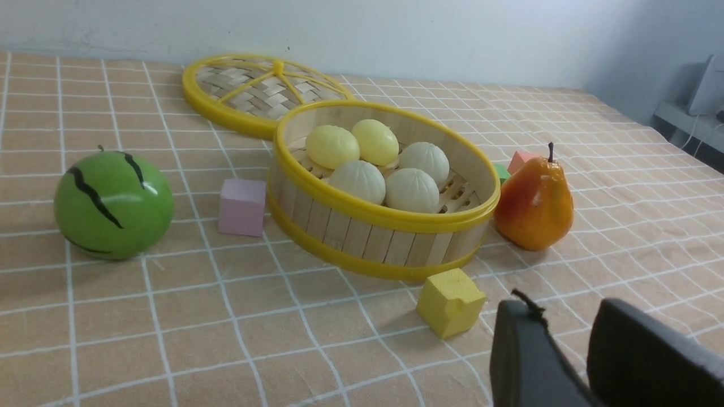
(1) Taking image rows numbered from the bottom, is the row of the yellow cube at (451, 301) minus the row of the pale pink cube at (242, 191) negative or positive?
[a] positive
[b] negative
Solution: [b] negative
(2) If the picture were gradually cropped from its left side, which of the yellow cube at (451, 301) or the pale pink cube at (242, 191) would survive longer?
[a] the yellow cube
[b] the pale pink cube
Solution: [a] the yellow cube
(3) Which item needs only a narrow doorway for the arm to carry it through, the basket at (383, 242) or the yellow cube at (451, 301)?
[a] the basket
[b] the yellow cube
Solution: [b] the yellow cube
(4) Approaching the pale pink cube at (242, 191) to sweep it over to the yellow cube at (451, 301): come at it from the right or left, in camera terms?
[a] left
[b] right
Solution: [a] left
